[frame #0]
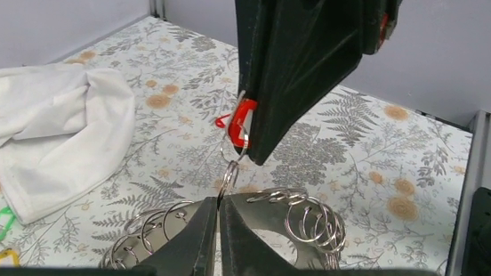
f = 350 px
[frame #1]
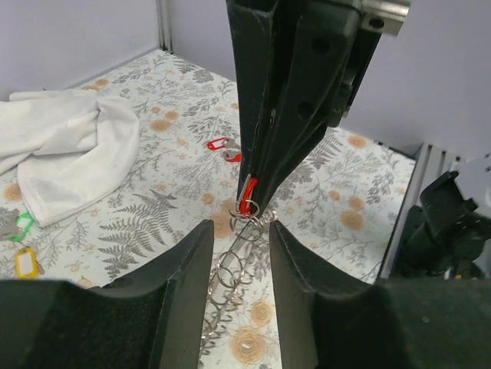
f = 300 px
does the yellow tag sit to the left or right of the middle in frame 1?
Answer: left
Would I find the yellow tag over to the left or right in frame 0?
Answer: left
